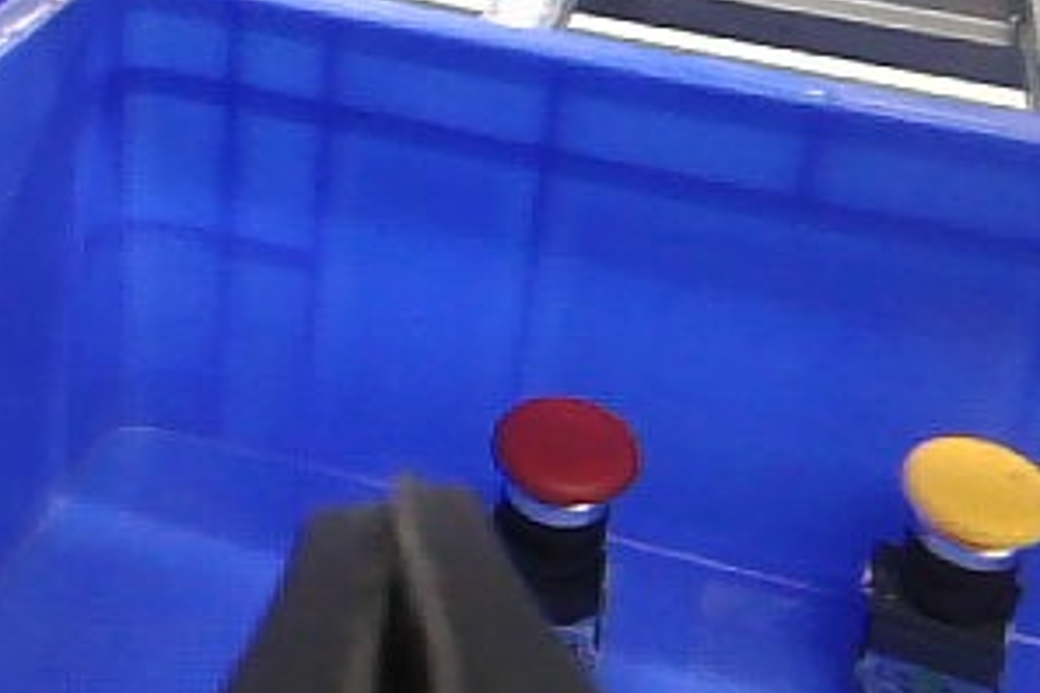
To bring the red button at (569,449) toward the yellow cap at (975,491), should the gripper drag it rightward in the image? Yes
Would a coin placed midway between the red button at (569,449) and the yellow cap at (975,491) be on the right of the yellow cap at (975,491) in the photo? No
